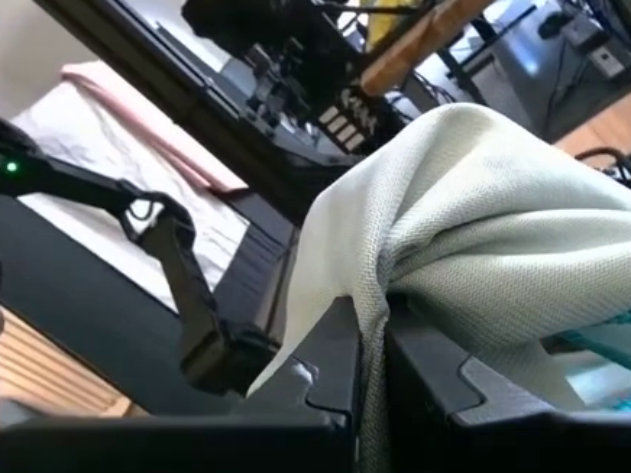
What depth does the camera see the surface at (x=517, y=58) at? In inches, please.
Around 83.4 inches.
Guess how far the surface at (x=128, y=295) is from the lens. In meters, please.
Maybe 2.333 meters.
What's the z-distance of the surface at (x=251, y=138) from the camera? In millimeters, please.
378 millimeters.
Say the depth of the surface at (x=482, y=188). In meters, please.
It's 0.110 meters away.
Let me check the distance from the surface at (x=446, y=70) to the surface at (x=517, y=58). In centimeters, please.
Approximately 44.3 centimeters.
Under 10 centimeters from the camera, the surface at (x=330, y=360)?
yes
